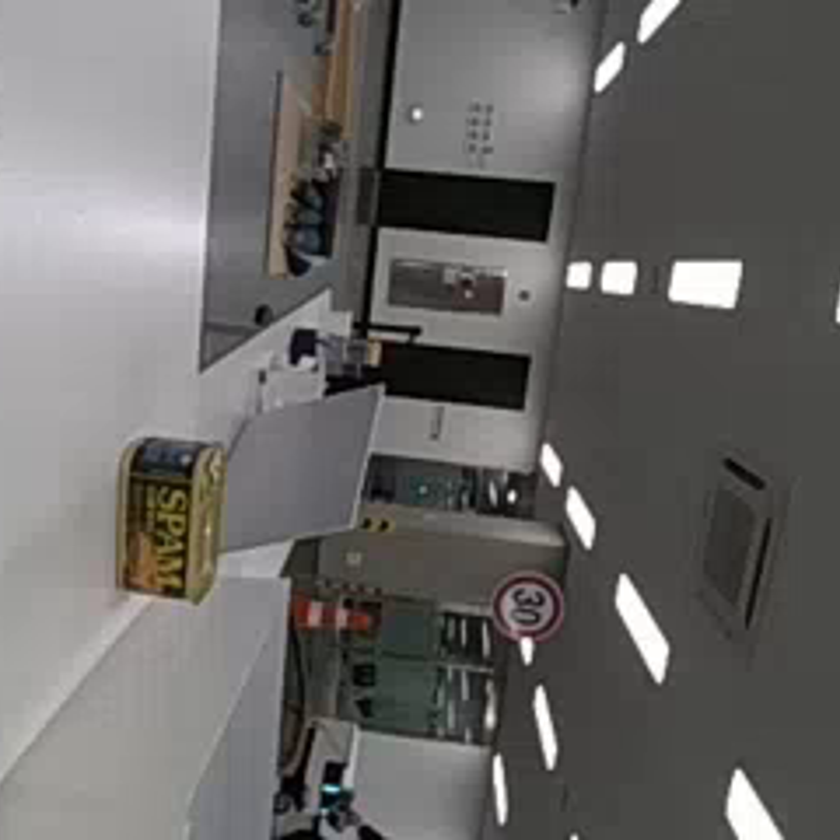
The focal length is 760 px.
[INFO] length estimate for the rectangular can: 0.09 metres
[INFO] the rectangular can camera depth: 0.45 metres
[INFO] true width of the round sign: 0.42 metres
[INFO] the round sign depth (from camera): 4.88 metres
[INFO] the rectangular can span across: 0.06 metres
